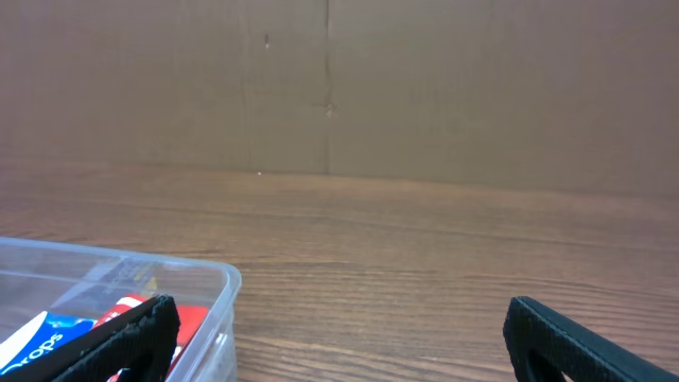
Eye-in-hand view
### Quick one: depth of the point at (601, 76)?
20.6in

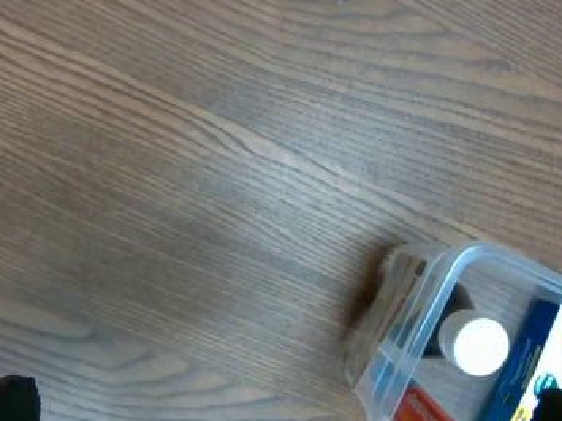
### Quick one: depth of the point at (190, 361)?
13.6in

